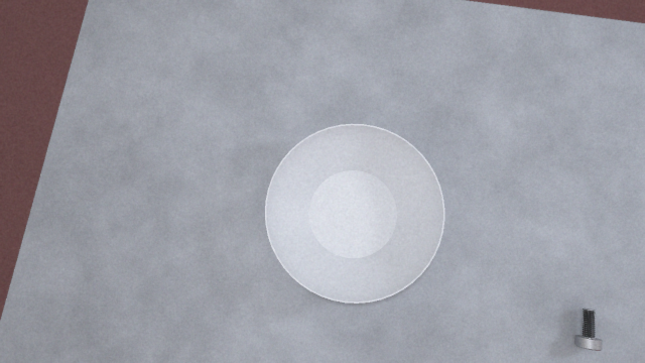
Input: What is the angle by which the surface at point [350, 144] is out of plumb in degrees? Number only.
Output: 47
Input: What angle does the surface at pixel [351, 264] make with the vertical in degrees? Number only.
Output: 53
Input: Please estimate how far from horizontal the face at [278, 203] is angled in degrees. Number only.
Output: 47
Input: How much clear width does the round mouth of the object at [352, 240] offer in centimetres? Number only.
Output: 14.5
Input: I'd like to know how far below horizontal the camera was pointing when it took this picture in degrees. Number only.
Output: 81
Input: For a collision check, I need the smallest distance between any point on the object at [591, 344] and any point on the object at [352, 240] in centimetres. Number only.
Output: 13.8
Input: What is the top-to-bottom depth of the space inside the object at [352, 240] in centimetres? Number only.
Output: 3.2
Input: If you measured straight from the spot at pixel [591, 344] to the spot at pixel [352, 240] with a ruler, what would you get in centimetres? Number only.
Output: 21.0
